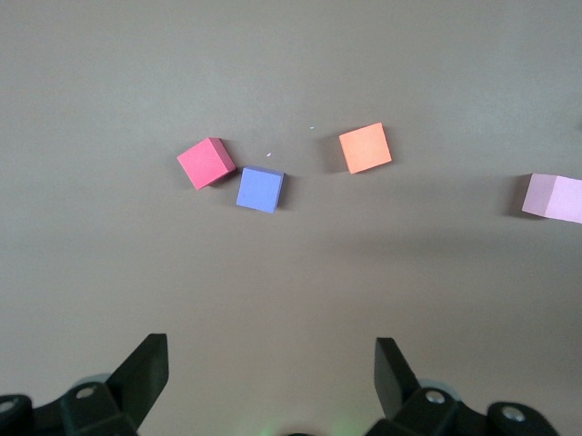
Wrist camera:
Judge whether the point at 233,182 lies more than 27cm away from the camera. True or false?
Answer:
True
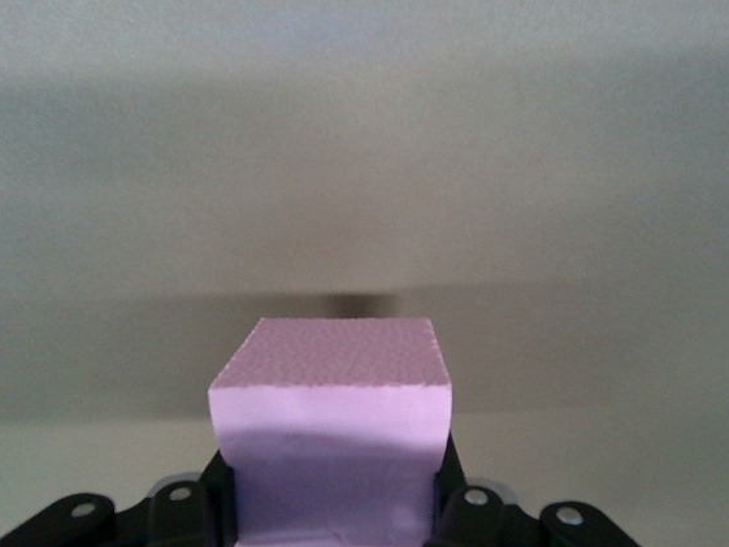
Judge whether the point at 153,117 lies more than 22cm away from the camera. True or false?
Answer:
False
